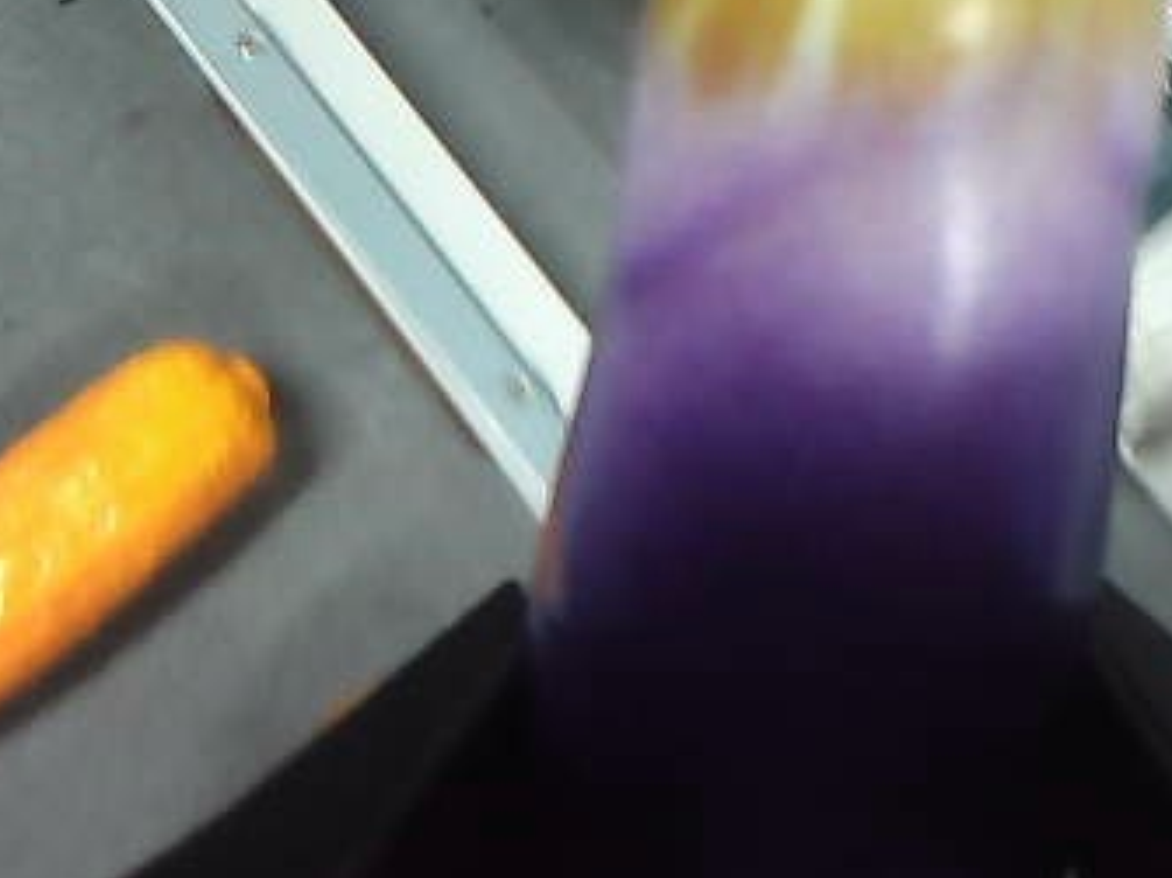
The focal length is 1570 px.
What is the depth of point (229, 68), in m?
0.428
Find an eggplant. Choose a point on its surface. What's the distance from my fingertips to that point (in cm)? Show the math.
Where the fingertips would meet: at (799, 625), depth ≈ 12.3 cm
Eggplant: at (816, 575), depth ≈ 8.8 cm
Forward = object depth - fingertip depth = 8.8 - 12.3 = -3.5 cm
Right of the fingertips ≈ 0.1 cm
Down from the fingertips ≈ -1.1 cm
Straight-line distance = √(forward² + right² + down²) = √((-3.5)² + 0.1² + (-1.1)²) = 3.7 cm
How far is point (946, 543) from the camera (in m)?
0.089
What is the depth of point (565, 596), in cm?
9.7
